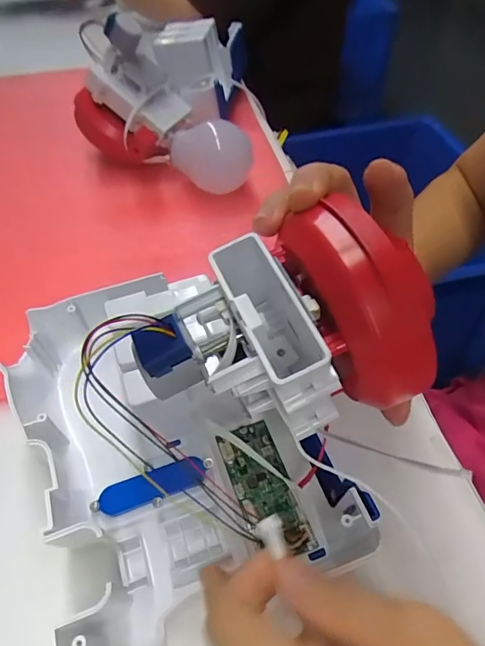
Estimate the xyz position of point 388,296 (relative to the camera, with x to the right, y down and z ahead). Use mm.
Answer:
(52, -9, 158)

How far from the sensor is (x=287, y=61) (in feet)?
3.224

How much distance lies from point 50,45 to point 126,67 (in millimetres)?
566

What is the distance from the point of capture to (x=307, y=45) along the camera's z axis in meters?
0.990

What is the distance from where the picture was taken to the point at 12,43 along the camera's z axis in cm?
77.1

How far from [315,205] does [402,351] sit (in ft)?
0.201

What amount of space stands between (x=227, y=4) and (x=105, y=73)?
1.529 ft

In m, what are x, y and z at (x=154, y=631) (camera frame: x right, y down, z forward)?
(-0.039, 0.136, 0.195)

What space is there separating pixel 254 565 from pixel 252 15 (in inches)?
35.05

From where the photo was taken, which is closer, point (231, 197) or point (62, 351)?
point (62, 351)

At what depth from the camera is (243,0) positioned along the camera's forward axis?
749mm

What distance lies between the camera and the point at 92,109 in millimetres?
415

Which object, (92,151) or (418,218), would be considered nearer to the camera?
(418,218)

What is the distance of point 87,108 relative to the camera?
0.416m

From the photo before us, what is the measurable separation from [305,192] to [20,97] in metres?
0.506

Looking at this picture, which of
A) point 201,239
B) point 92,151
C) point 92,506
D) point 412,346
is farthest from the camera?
point 92,151

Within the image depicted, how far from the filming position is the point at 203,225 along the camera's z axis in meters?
0.382

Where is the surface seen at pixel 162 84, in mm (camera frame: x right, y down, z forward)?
(-74, -222, 420)

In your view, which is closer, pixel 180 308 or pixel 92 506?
pixel 180 308

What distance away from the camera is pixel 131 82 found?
410 millimetres

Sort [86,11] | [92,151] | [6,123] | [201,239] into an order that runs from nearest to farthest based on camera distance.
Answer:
1. [201,239]
2. [92,151]
3. [6,123]
4. [86,11]

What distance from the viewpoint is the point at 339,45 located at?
1.096m

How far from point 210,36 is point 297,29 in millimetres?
515
